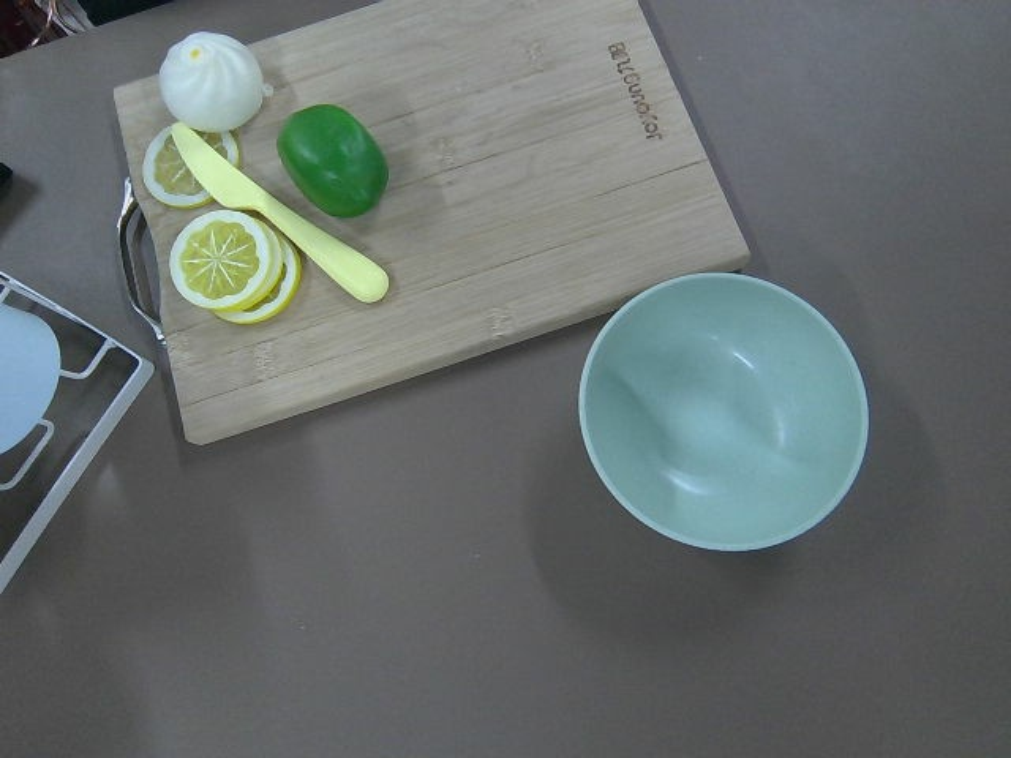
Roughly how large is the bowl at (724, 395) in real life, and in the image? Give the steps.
Physical size ≈ 13.6 cm
Opposite edges: (578, 412), (868, 412)
Size in the image = 868 - 578 = 290 px
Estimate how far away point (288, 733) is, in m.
0.379
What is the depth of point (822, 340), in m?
0.364
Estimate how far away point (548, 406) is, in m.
0.416
